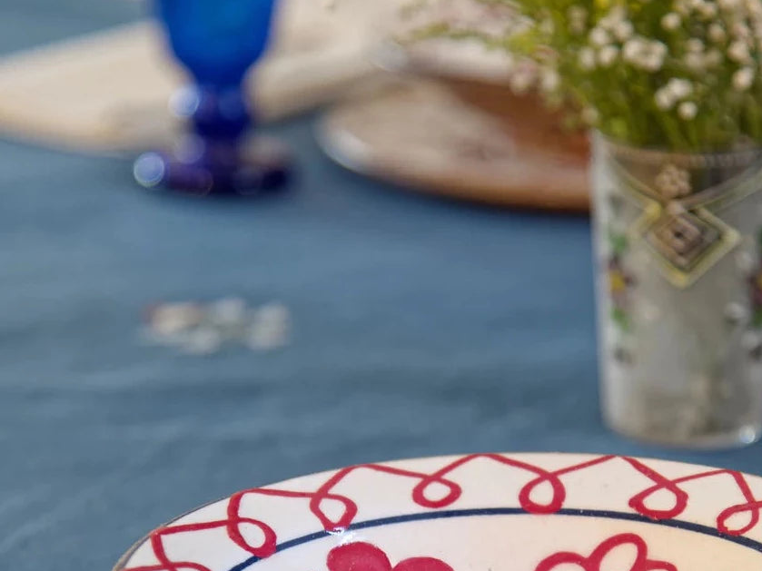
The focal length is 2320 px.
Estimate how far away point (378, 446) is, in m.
0.751
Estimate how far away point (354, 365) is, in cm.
81.9
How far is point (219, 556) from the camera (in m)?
0.548
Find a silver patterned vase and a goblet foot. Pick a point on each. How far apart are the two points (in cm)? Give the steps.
Silver patterned vase: at (687, 289), depth ≈ 73.9 cm
Goblet foot: at (216, 169), depth ≈ 101.3 cm
Offset in the image plane ≈ 18.6 cm
Depth offset = 101.3 - 73.9 = 27.4 cm
Distance = √(offset in the image plane² + depth offset²) = √(18.6² + 27.4²) = 33.1 cm
